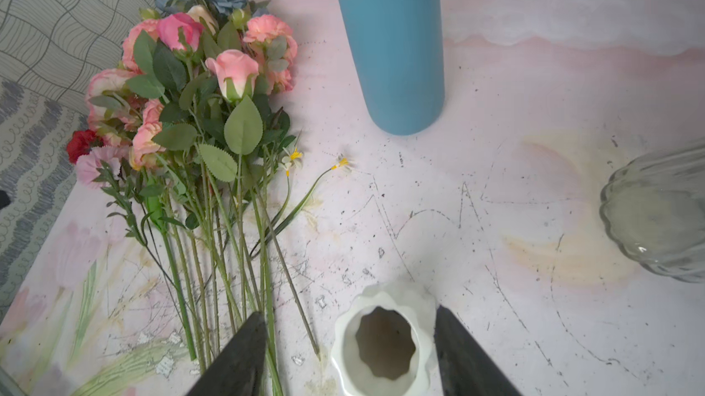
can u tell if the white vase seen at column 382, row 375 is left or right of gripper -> right
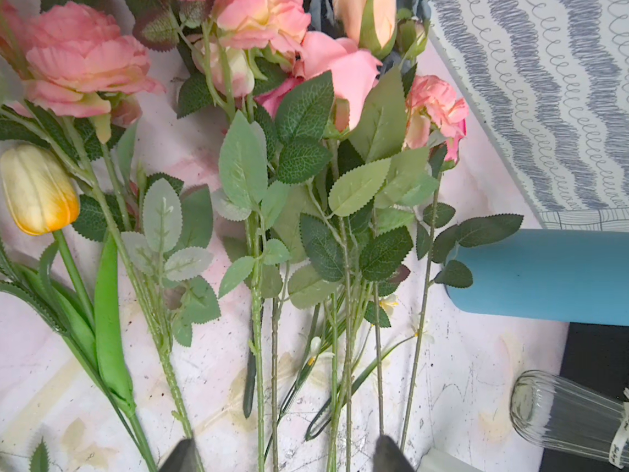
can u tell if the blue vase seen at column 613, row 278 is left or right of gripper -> right
